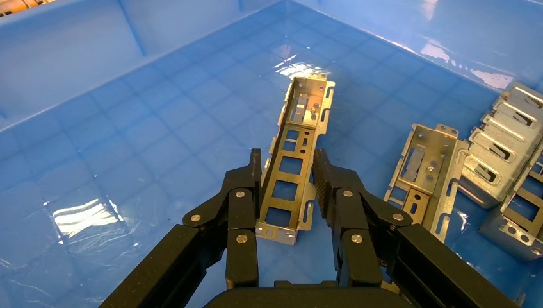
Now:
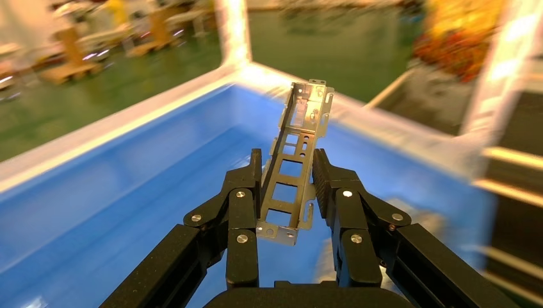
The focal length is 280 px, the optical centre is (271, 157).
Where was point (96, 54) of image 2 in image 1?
out of view
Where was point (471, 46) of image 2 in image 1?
out of view
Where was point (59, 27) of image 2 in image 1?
out of view
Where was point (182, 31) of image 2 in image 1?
out of view
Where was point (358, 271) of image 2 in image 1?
on the gripper
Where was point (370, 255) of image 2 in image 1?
on the gripper
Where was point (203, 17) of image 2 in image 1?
out of view
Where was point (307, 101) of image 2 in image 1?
moved
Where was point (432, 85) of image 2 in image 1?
out of view
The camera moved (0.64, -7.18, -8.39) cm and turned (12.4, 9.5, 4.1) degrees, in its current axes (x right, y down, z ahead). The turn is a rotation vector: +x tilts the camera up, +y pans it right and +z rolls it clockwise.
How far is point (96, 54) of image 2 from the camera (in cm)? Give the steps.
Same point in image 1: out of view, so can't triangulate
Depth ≈ 377.5 cm
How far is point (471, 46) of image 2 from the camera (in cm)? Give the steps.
Same point in image 1: out of view, so can't triangulate
Depth ≈ 103.8 cm
